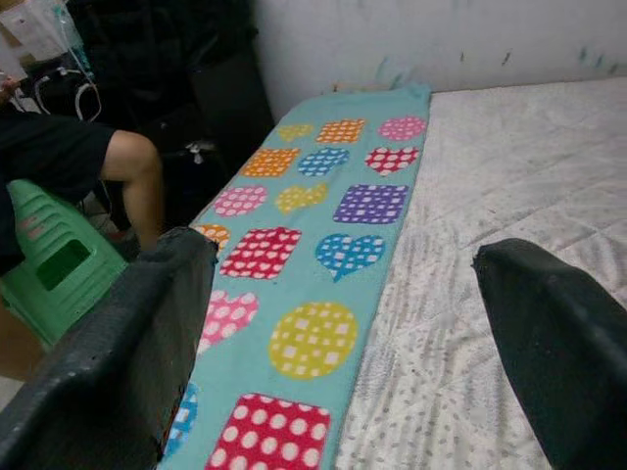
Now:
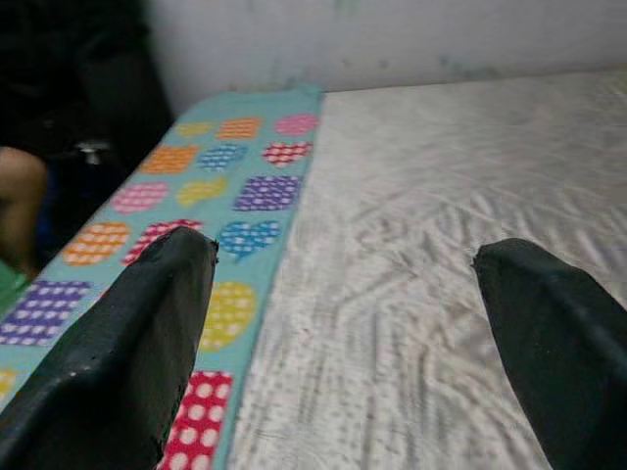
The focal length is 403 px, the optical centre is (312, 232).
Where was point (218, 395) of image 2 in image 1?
[314, 435]
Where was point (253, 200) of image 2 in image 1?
[355, 211]
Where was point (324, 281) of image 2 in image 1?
[436, 313]
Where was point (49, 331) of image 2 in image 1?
hidden
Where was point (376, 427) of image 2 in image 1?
out of view
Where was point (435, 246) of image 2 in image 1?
hidden
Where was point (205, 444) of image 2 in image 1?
out of view
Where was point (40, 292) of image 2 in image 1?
hidden
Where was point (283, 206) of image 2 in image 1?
[388, 219]
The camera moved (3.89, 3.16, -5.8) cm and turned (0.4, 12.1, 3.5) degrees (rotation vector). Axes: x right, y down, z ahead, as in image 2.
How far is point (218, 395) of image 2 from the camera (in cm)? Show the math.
Same point in image 1: (314, 435)
Lens distortion: small
Without the rotation = (314, 435) rotated by (-0.4, -12.1, -3.5) degrees = (241, 444)
Parallax in y = 444 - 395 = 49 px
Pixels from centre = 444 - 232 = 212 px
Depth = (focal length · move down - pixels from centre · move ahead) / parallax = (403 · 3.16 - 212 · (-5.8)) / 49 = (1273.48 - (-1229.6)) / 49 = 2503.08 / 49 = 51.1 cm
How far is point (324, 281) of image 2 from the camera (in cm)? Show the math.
Same point in image 1: (436, 313)
Lens distortion: small
Without the rotation = (436, 313) rotated by (-0.4, -12.1, -3.5) degrees = (352, 308)
Parallax in x = 352 - 324 = 28 px
Pixels from centre = 352 - 312 = 40 px
Depth = (focal length · move right - pixels from centre · move ahead) / parallax = (403 · 3.89 - 40 · (-5.8)) / 28 = (1567.67 - (-232)) / 28 = 1799.67 / 28 = 64.3 cm
